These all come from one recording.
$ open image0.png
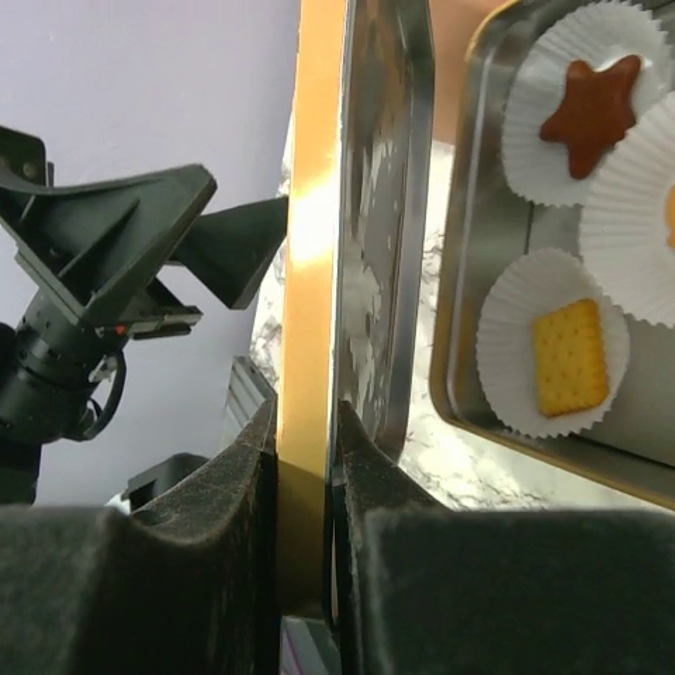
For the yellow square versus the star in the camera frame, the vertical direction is down.
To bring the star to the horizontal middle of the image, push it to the left.
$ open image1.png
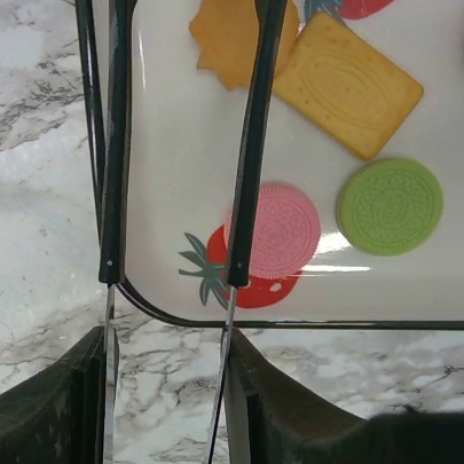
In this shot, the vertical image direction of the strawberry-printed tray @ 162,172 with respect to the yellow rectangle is down.
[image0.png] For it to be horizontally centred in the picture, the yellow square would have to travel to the left.
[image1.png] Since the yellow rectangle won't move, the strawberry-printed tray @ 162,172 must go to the right in the image to meet it.
